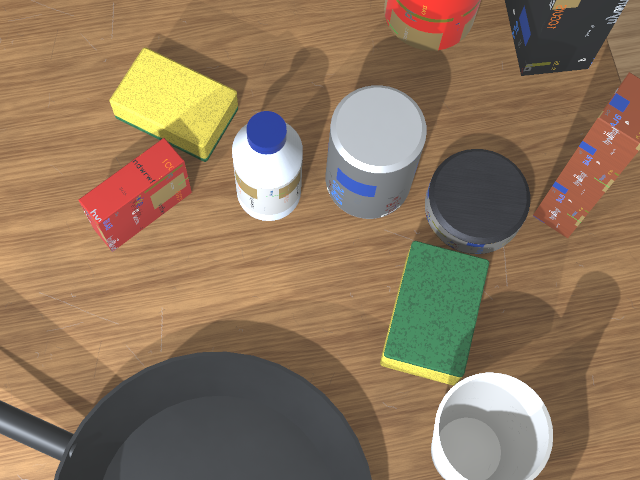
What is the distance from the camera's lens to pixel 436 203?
2.783 ft

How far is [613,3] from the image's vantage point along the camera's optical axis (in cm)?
82.4

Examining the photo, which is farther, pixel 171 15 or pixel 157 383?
pixel 171 15

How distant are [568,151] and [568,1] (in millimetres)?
147

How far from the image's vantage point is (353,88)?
0.919m

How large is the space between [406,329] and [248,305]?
0.135 m

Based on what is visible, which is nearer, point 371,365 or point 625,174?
point 371,365

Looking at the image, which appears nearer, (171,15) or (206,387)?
(206,387)

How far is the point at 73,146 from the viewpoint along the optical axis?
89.2 cm

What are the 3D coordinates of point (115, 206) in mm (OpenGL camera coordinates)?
(-159, 26, -800)

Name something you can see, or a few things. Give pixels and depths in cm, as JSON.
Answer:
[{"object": "sponge", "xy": [435, 313], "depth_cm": 81.3}, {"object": "box", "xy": [595, 161], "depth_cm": 74.8}]

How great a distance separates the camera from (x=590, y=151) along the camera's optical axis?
741 mm

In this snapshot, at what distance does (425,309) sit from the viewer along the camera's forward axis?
81.4 centimetres

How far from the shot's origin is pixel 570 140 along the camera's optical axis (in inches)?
35.80

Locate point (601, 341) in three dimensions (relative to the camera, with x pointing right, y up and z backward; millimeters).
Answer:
(233, -84, -851)

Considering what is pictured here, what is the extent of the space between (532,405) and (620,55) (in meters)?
1.117

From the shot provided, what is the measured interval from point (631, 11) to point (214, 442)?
1233mm

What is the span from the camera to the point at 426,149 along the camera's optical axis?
2.959 feet
